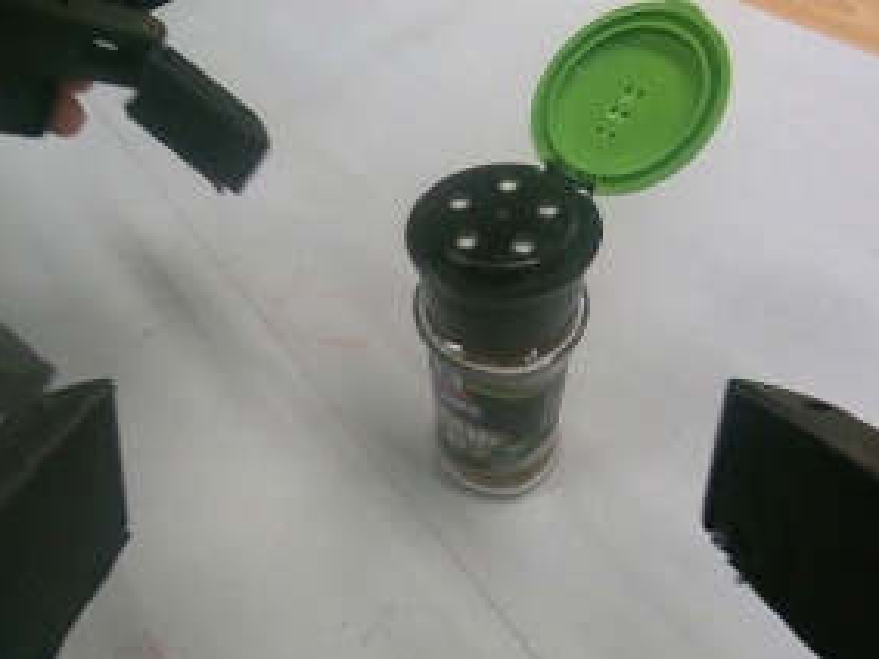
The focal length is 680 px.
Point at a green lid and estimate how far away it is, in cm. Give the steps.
Position in the image: (635, 82)
Opposite edges: (573, 38), (692, 156)
Size in the image = √((692 - 573)² + (156 - 38)²) = 168 px
True size ≈ 3.7 cm
Distance = focal length × true size / size in the image = 680 × 3.7 / 168 = 15.0 cm
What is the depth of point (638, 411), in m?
0.23
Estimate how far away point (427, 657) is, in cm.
19.6
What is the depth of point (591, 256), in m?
0.14
